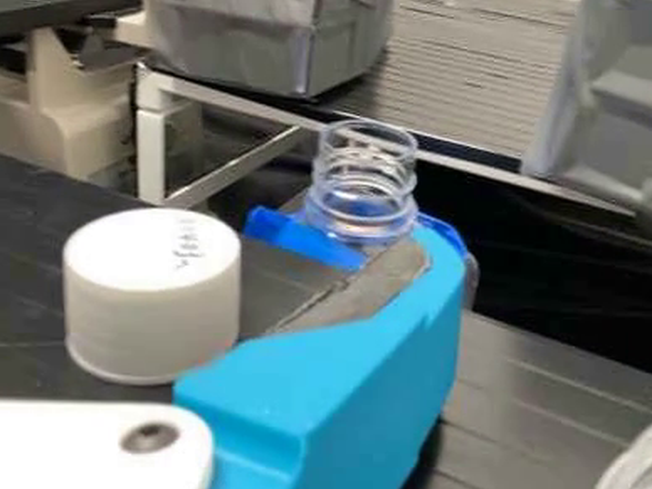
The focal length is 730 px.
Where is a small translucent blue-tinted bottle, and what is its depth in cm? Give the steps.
Position in the image: (358, 200)
Edge pixels: (313, 173), (411, 195)
Span in the image = sqrt((411 - 313)^2 + (195 - 173)^2) = 100 px
True span ≈ 3.6 cm
Distance = focal length * true span / span in the image = 730 * 3.6 / 100 = 26.3 cm
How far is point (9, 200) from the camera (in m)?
0.240
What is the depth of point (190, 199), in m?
0.453
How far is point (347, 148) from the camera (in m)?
0.263
